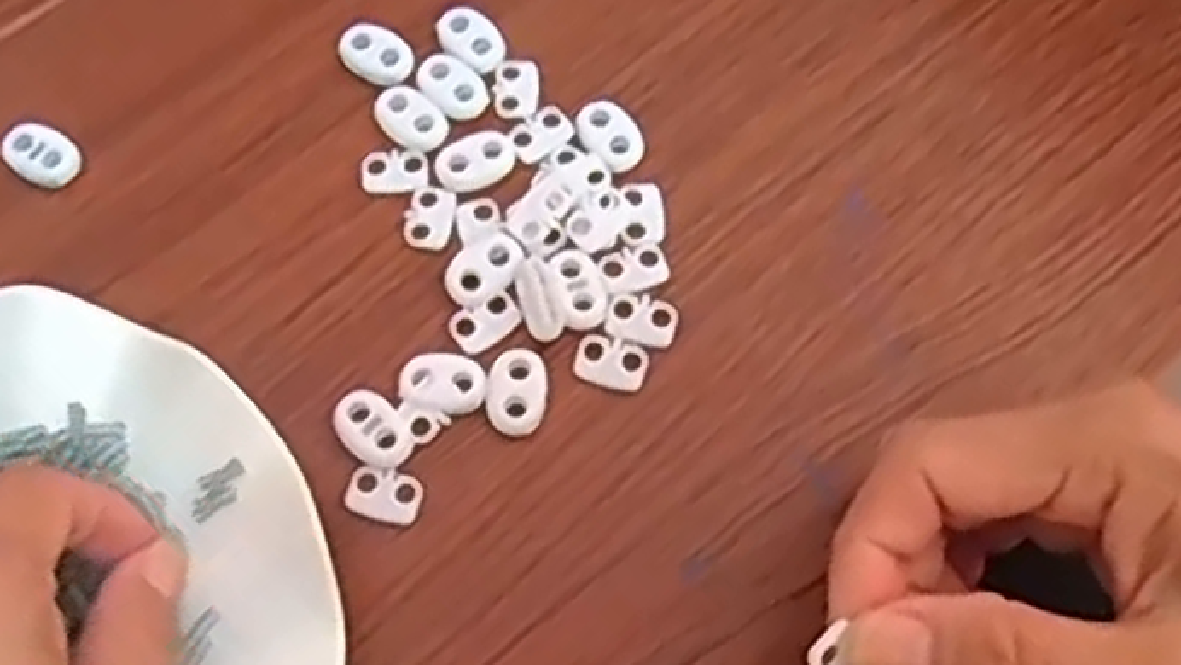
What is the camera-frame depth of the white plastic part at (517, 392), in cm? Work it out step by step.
Edges: (517, 348), (516, 437)
Actual span across the view ≈ 2.3 cm
Span in the image = sqrt((517 - 516)^2 + (437 - 348)^2) = 89 px
Focal length ≈ 1260 px
Distance from the camera = focal length * actual span / span in the image = 1260 * 2.3 / 89 = 32.6 cm
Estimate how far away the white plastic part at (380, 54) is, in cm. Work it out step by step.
Edges: (338, 54), (414, 54)
Actual span across the view ≈ 2.2 cm
Span in the image = 414 - 338 = 76 px
Distance from the camera = focal length * actual span / span in the image = 1260 * 2.2 / 76 = 36.5 cm
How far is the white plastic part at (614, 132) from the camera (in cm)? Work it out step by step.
Edges: (580, 109), (641, 160)
Actual span across the view ≈ 2.2 cm
Span in the image = sqrt((641 - 580)^2 + (160 - 109)^2) = 80 px
Distance from the camera = focal length * actual span / span in the image = 1260 * 2.2 / 80 = 34.6 cm
